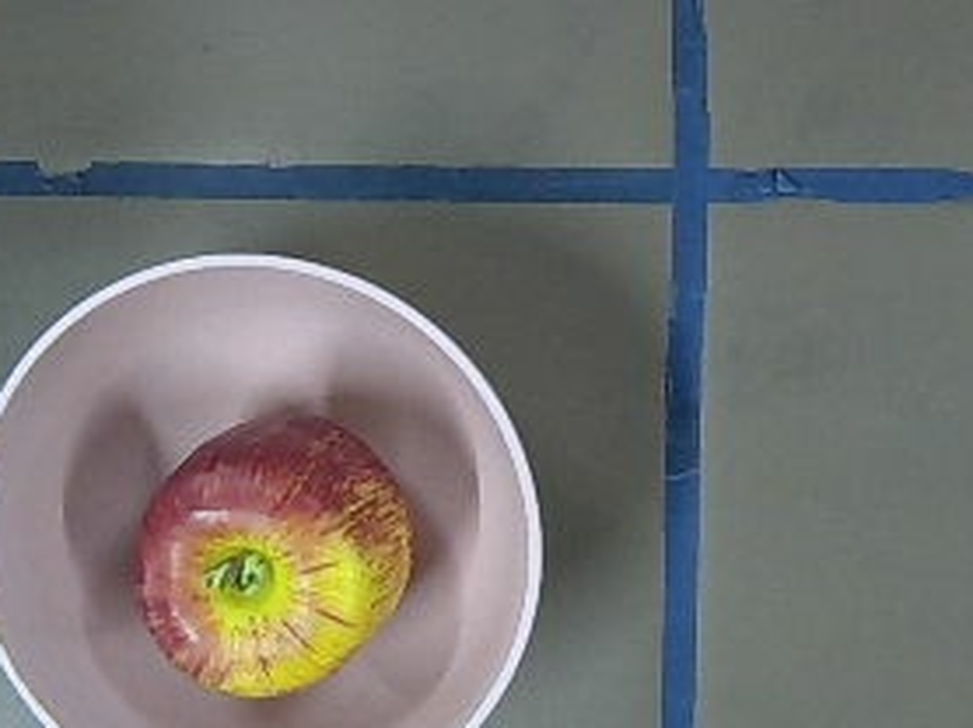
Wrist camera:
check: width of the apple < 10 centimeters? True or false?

True.

